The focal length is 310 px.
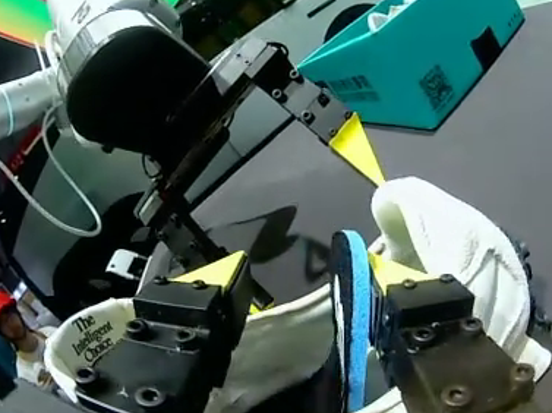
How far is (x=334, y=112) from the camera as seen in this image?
0.143 m

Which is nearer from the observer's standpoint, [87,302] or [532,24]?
[532,24]

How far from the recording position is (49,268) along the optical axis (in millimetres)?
2431

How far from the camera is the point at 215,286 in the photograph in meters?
0.097

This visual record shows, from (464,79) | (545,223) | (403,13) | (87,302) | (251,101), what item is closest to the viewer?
(545,223)

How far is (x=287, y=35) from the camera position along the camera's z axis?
229.9 cm

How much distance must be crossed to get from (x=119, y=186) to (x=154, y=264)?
6.246 feet

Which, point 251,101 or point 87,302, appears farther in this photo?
point 87,302

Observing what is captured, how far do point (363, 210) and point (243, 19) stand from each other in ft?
8.274

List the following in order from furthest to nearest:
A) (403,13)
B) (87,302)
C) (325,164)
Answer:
(87,302) > (325,164) > (403,13)

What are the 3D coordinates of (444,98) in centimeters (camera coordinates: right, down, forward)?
(20.4, -12.3, 32.0)

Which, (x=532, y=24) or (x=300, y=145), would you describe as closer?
(x=532, y=24)

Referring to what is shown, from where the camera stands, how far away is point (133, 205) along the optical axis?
247.3 cm

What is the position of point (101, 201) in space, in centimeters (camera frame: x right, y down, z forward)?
(-150.4, 2.3, 239.6)

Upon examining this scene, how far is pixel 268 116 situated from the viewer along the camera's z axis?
2.519 meters

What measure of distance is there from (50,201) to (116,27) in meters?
2.972

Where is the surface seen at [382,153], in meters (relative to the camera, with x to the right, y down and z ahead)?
(0.143, -0.069, 0.395)

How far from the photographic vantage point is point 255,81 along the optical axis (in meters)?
0.155

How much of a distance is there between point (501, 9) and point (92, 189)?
281.7cm

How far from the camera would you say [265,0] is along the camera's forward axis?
2212 millimetres

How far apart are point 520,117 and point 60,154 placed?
2959 millimetres

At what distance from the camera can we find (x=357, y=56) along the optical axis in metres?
0.348

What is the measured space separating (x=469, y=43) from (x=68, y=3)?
17.89 inches
